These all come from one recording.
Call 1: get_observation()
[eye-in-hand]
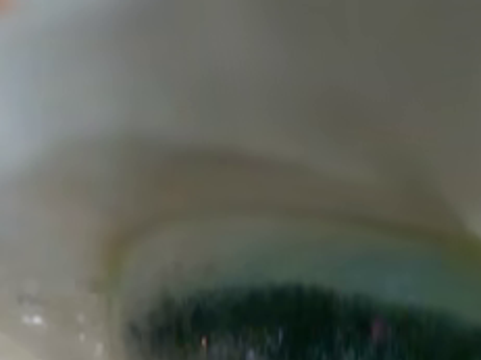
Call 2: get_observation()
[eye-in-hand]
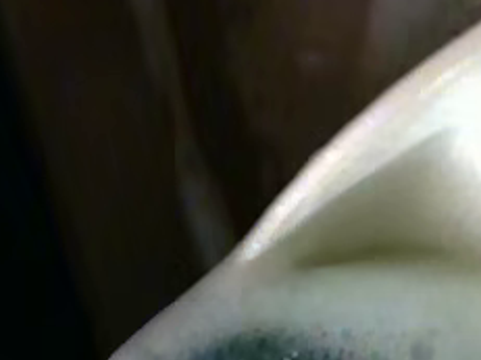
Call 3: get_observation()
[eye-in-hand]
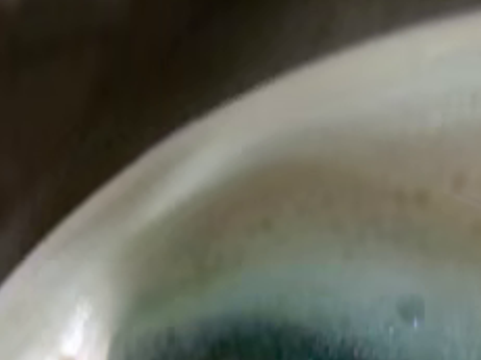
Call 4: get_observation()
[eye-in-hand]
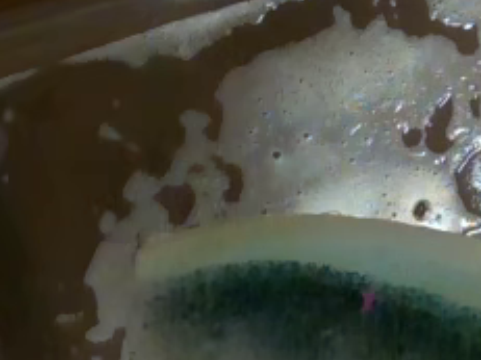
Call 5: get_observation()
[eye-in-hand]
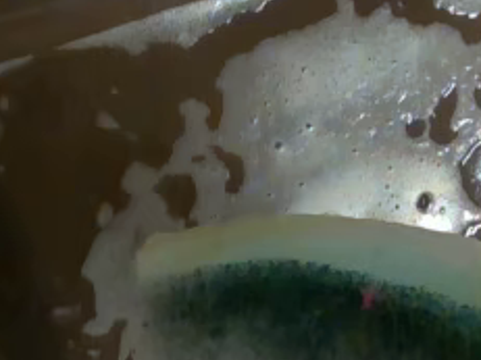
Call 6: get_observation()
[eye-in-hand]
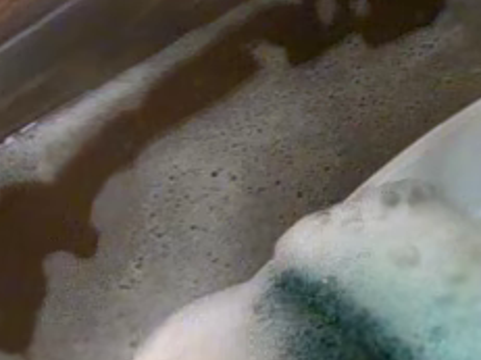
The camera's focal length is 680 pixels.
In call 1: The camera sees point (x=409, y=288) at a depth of 4.4 inches.
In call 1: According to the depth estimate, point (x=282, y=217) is 4.3 inches from the camera.
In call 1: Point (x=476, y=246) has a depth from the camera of 4.5 inches.
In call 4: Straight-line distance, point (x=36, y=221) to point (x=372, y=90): 3.7 inches.
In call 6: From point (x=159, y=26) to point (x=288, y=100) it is 1.2 inches.
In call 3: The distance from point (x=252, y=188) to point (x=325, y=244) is 0.5 inches.
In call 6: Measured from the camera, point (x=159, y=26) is 5.3 inches away.
